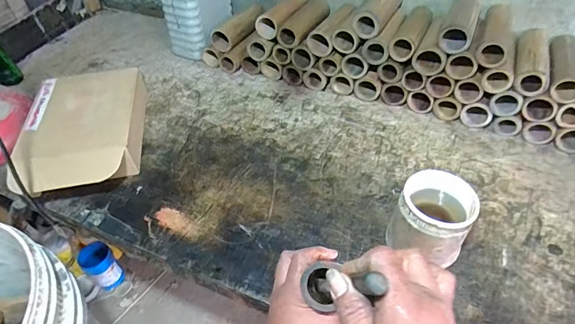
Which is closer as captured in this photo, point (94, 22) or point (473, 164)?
point (473, 164)

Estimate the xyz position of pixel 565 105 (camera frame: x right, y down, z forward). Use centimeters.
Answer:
(49.9, -10.2, 69.8)

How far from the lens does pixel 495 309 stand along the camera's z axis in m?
0.527

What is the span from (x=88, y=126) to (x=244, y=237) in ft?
1.288

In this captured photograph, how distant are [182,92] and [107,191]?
1.023ft

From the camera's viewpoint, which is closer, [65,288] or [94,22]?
[65,288]

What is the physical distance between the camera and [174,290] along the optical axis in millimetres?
1152

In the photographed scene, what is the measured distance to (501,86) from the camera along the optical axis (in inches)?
28.50

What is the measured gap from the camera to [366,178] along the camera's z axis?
706 mm

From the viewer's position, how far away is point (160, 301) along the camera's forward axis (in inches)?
44.53

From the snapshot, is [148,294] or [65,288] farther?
[148,294]

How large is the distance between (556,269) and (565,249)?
43 millimetres

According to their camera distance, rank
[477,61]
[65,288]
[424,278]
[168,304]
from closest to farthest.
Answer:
[424,278]
[65,288]
[477,61]
[168,304]

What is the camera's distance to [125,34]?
111.6 centimetres

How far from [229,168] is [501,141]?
0.538m

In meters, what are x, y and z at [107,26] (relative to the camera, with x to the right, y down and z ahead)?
(-0.532, -0.399, 1.149)

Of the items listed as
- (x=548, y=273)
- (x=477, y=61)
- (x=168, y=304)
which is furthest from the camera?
(x=168, y=304)

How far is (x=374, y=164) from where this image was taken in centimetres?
73.2

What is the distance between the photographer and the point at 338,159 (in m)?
0.744

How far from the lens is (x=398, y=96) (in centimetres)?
85.7

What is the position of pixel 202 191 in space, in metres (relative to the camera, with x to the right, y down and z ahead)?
(-0.154, 0.054, 0.704)

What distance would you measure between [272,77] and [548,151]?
23.79 inches

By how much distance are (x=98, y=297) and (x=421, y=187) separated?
3.360 ft
